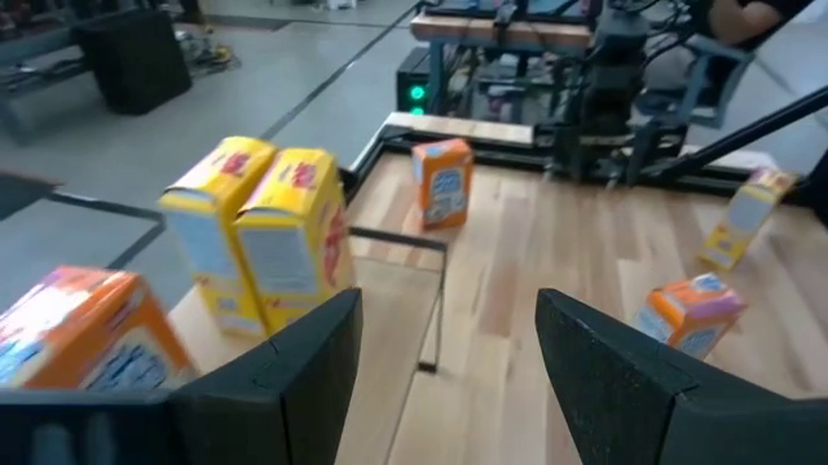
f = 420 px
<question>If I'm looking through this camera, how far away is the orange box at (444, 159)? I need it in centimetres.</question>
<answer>About 56.8 cm</answer>
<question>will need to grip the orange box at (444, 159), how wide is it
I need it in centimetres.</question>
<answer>About 7.9 cm</answer>
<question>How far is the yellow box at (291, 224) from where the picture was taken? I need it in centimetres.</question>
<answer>About 21.7 cm</answer>
